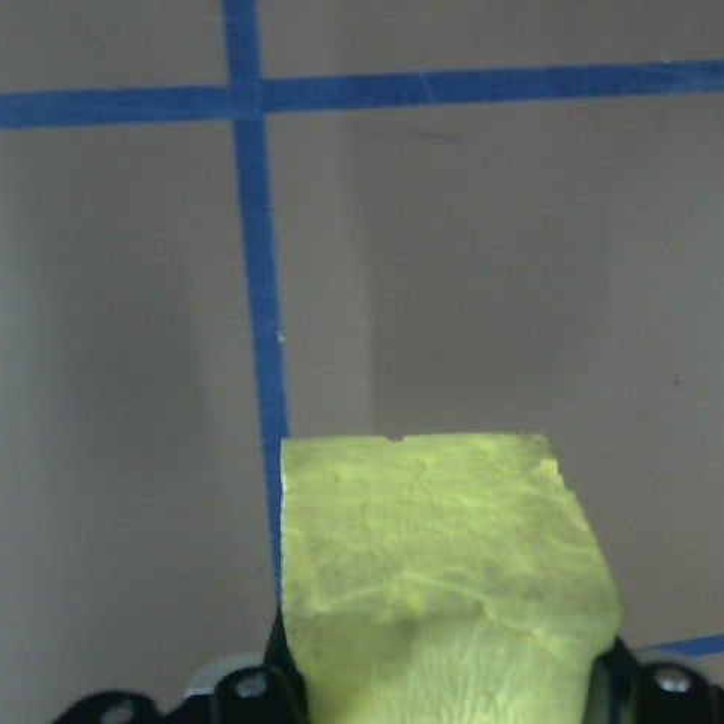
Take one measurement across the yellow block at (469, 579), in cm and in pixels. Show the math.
Physical size ≈ 5.7 cm
Edges: (284, 579), (611, 579)
Size in pixels = 611 - 284 = 327 px
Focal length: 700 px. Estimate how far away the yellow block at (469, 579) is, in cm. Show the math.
Depth = focal length * physical size / size in pixels = 700 * 5.7 / 327 = 12.2 cm
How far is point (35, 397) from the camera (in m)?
0.236
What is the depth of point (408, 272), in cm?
23.9
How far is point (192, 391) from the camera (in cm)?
24.2
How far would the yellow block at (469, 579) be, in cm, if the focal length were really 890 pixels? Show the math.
Depth = focal length * physical size / size in pixels = 890 * 5.7 / 327 = 15.5 cm
